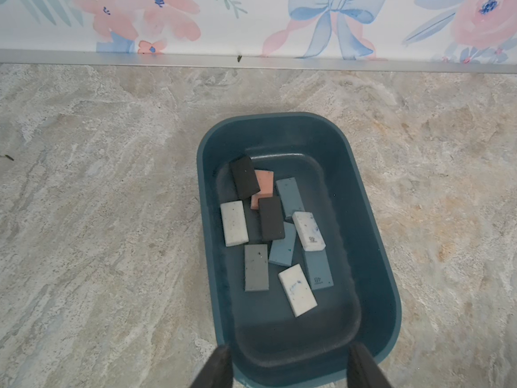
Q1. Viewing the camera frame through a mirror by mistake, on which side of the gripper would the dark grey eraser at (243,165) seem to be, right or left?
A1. Right.

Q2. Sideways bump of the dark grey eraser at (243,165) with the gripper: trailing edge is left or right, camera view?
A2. Right.

